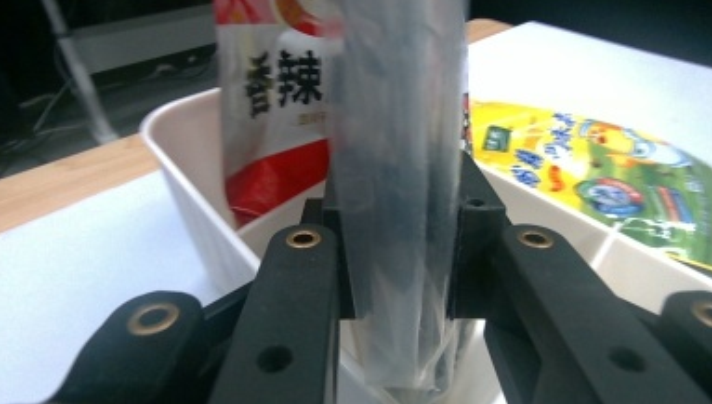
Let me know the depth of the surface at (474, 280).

approx. 3.5 inches

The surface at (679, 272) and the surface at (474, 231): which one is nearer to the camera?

the surface at (474, 231)

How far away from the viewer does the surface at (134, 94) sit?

approx. 69.5 inches

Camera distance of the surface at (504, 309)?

approx. 3.1 inches

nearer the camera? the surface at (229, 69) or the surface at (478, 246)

the surface at (478, 246)

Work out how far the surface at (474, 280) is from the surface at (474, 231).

approx. 0.5 inches

